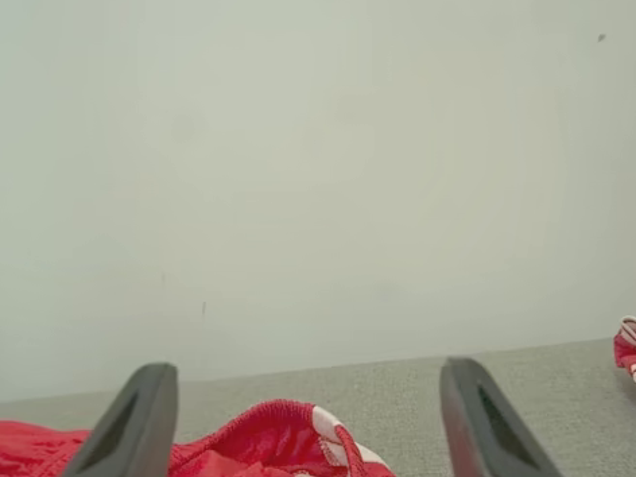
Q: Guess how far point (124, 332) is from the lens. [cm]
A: 66.8
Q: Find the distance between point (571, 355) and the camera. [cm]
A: 44.9
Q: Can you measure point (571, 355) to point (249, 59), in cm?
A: 36.1
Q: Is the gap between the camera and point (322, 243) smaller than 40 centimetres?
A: no
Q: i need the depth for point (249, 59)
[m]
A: 0.594
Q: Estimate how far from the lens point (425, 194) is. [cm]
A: 61.5
